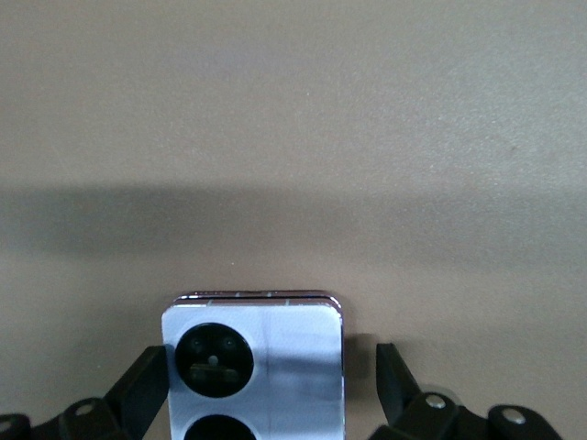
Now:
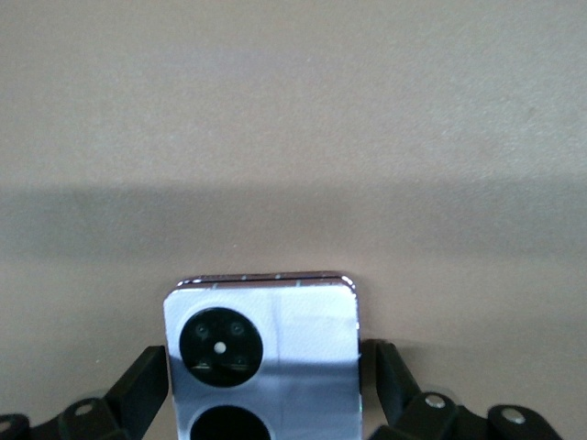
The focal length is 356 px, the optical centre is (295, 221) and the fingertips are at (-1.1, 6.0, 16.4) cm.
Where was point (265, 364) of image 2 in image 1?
[255, 377]
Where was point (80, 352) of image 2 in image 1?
[81, 355]
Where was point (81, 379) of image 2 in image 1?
[81, 379]
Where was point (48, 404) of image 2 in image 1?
[48, 404]
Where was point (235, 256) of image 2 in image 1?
[229, 267]
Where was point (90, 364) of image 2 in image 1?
[91, 364]
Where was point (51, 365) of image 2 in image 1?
[53, 366]
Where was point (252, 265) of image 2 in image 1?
[246, 278]
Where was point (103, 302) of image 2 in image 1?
[105, 302]
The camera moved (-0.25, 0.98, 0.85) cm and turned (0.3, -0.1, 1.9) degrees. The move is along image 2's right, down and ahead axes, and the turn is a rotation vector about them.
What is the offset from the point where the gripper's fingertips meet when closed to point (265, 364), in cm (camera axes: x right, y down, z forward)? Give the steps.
Same point in image 1: (255, 377)
Lens distortion: small
With the camera's turn undone = (255, 377) rotated by (-0.3, 0.1, -1.9) degrees = (261, 380)
Disparity in y = 380 - 364 = 16 px
Pixels from centre = 380 - 221 = 159 px
Depth = (focal length · move down - pixels from centre · move ahead) / disparity = (356 · 0.98 - 159 · 0.85) / 16 = (348.88 - 135.15) / 16 = 213.73 / 16 = 13.4 cm
Right of the camera = (x - centre x) · depth / focal length = (265 - 295) · 13.4 / 356 = -1.1 cm
Down from the camera = (y - centre y) · depth / focal length = (364 - 221) · 13.4 / 356 = 5.4 cm
Offset = (right, down, depth) - fingertips = (-1.1, 5.4, 13.4) - (-1.1, 6.0, 16.4) = (0.0, -0.6, -3.0) cm
Between the fingers? maybe
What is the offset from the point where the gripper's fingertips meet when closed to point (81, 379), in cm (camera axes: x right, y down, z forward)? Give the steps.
Same point in image 1: (81, 379)
Lens distortion: small
With the camera's turn undone = (81, 379) rotated by (-0.3, 0.1, -1.9) degrees = (87, 388)
Disparity in y = 388 - 379 = 9 px, too small to triangulate
Depth ≈ 15.9 cm
Right of the camera ≈ -9.7 cm
Down from the camera ≈ 7.2 cm
Offset = (right, down, depth) - fingertips = (-9.7, 7.2, 15.9) - (-1.1, 6.0, 16.4) = (-8.6, 1.2, -0.5) cm
Between the fingers? no
